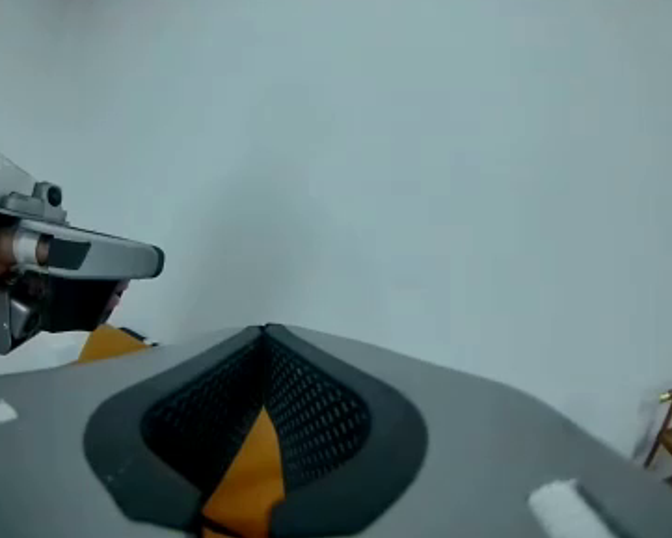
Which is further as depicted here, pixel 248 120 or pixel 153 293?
pixel 153 293

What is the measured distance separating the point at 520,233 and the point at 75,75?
1875mm

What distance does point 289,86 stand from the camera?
0.650 meters

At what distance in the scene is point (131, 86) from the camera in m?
0.728

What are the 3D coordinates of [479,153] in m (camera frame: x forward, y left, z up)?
(0.612, -0.348, 0.250)

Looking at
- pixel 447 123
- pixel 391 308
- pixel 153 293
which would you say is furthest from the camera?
pixel 153 293

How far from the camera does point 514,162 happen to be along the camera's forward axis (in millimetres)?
601

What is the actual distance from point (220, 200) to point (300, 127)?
0.319m

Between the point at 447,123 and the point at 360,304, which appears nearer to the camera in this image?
the point at 447,123

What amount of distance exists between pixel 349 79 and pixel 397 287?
544 mm

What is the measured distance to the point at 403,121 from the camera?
2.055 ft

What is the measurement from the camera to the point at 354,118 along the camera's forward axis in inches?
25.32

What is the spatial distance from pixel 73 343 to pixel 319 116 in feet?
4.643

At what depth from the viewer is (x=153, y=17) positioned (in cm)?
65.0

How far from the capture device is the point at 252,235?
76.0 cm

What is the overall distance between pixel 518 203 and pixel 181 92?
1.037m

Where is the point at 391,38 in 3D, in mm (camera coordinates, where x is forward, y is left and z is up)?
(577, -178, 575)

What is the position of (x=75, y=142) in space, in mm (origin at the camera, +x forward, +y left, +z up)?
(827, 1169, 516)

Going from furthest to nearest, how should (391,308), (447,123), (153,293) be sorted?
(153,293) > (391,308) > (447,123)

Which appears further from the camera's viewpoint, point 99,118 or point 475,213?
point 99,118

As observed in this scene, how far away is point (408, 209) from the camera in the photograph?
0.672 meters

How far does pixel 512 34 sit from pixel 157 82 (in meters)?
1.135

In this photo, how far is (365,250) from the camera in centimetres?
71.1
